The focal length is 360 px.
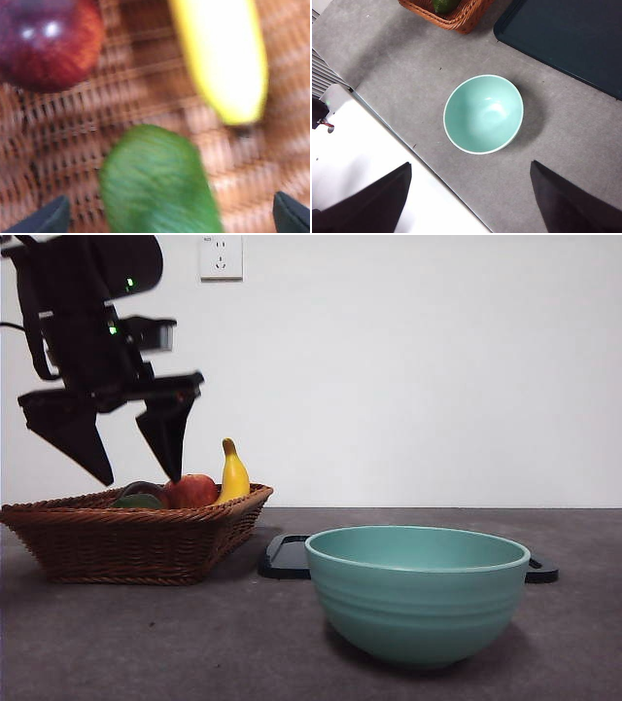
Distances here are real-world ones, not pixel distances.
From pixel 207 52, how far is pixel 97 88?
7.1 centimetres

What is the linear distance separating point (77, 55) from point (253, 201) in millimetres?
124

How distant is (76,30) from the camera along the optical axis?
0.536ft

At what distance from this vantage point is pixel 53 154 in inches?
8.04

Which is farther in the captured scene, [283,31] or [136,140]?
[283,31]

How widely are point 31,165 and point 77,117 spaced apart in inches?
1.41

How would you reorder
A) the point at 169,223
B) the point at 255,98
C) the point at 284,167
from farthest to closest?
the point at 284,167, the point at 255,98, the point at 169,223

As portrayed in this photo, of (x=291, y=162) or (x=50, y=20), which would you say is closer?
(x=50, y=20)

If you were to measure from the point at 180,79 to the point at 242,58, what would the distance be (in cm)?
4.8

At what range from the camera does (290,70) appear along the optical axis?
0.598ft

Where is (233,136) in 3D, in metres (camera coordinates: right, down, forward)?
(0.046, 0.012, 0.206)

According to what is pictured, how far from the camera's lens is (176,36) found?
21.4 cm

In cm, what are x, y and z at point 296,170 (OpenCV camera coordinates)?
(7.6, 2.8, 18.8)

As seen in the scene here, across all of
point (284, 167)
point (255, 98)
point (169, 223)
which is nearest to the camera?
point (169, 223)

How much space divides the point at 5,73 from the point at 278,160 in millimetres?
147

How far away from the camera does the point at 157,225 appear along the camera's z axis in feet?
0.476

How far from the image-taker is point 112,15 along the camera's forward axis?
21.5cm

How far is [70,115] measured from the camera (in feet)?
0.680

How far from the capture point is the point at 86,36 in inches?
6.64

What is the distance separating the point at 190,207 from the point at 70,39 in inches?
3.54

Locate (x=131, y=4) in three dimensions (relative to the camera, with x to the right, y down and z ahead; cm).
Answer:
(-1.4, -6.7, 21.6)

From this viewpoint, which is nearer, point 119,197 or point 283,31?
point 119,197

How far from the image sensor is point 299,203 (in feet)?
0.355
